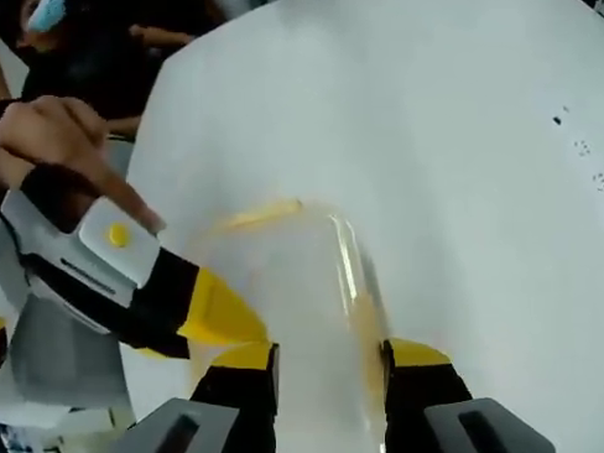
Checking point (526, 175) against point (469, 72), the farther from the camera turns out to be point (469, 72).
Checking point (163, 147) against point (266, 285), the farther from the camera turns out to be point (163, 147).
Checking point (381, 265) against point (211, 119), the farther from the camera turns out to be point (211, 119).
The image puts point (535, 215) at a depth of 6.1 inches.
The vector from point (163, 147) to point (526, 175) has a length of 17.7 inches.
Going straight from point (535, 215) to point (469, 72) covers 7.1 inches.
